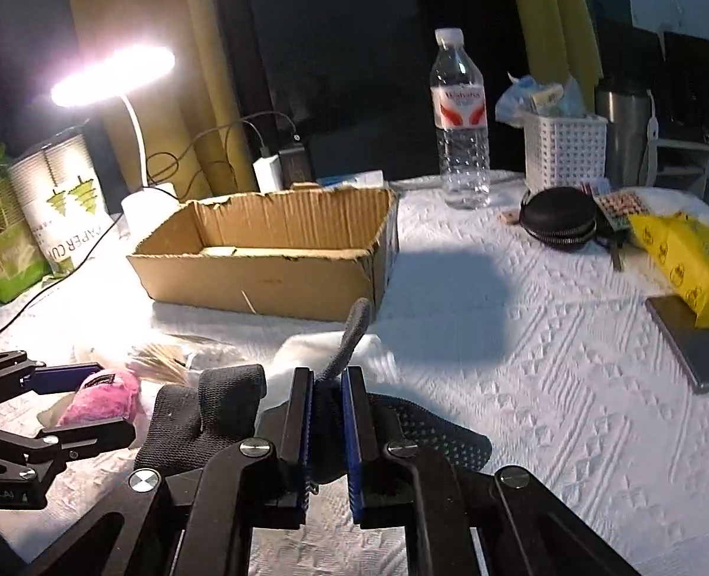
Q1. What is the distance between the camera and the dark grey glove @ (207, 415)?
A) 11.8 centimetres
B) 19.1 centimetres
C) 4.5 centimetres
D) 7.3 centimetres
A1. A

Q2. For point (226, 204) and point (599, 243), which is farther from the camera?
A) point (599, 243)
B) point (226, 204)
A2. B

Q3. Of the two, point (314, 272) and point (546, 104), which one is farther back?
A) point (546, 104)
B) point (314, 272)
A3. A

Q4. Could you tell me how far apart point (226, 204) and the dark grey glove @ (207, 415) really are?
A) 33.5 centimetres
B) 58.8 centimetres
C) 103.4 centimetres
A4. A

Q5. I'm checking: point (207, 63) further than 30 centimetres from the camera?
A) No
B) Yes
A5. B

